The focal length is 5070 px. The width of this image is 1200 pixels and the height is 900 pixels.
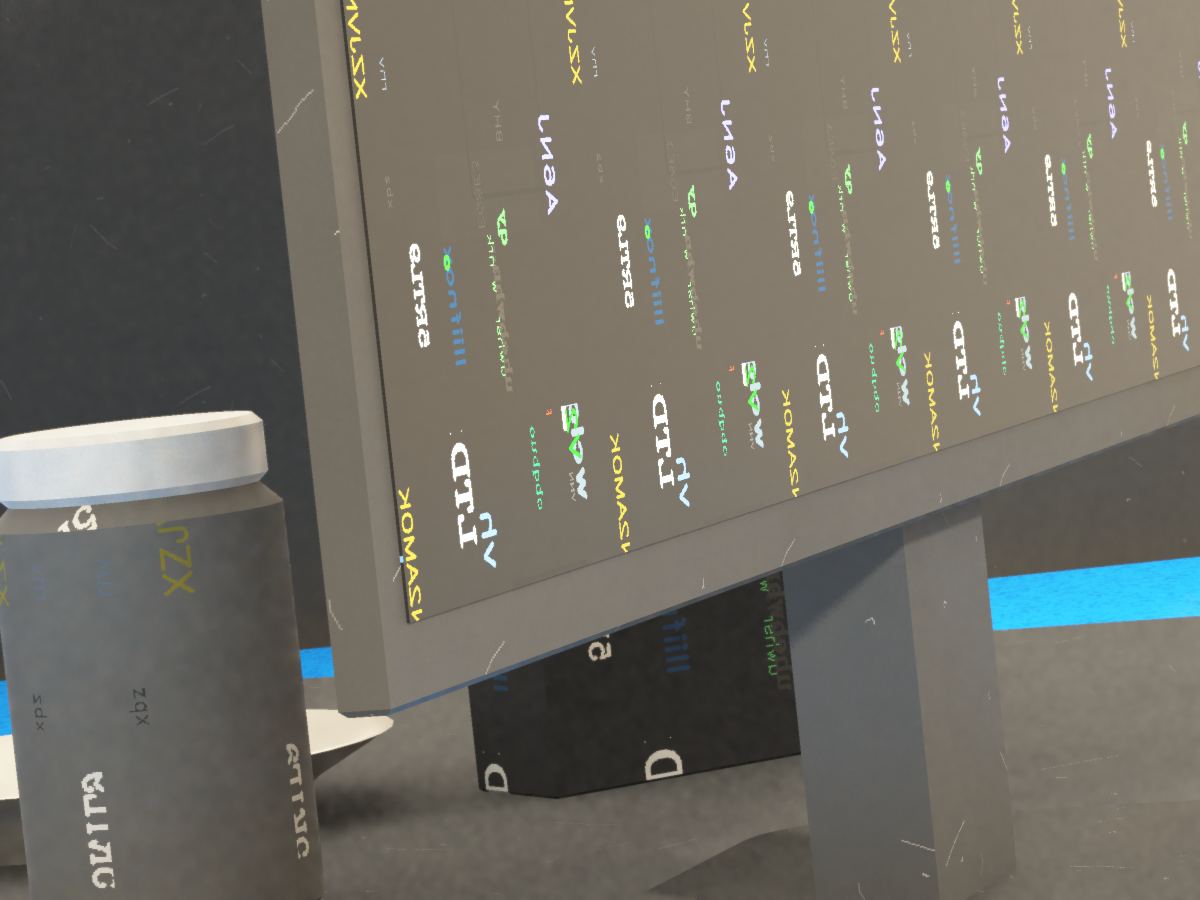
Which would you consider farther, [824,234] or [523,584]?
[824,234]

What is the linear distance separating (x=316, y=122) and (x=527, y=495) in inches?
3.28

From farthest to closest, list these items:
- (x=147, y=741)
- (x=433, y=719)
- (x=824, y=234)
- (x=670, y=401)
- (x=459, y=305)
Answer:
(x=433, y=719) → (x=147, y=741) → (x=824, y=234) → (x=670, y=401) → (x=459, y=305)

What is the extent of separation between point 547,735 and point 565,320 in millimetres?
518

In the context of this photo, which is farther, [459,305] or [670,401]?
[670,401]

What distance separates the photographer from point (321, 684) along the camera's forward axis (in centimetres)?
165.1

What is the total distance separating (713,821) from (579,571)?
44.6 centimetres

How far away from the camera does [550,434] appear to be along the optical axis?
2.529 feet

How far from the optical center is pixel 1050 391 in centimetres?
104.2

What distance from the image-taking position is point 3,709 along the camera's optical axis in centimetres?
170.5

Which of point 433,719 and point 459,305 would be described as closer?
point 459,305

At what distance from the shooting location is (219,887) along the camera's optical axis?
43.01 inches

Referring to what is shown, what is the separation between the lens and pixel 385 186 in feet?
2.35

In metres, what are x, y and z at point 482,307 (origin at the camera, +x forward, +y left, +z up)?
(0.749, 0.017, 0.021)

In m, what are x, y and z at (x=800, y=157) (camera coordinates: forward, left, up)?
(0.897, -0.036, 0.052)

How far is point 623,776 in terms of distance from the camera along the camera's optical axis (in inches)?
51.23

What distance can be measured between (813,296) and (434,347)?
0.590 feet

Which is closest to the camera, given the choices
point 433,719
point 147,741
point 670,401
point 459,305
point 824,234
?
point 459,305

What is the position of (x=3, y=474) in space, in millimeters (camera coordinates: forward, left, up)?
(1104, 130, -5)

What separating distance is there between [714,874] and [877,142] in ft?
0.62

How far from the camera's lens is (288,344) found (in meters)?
1.85

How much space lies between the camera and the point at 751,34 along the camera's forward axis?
87.7 cm

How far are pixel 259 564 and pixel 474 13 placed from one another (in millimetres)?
362
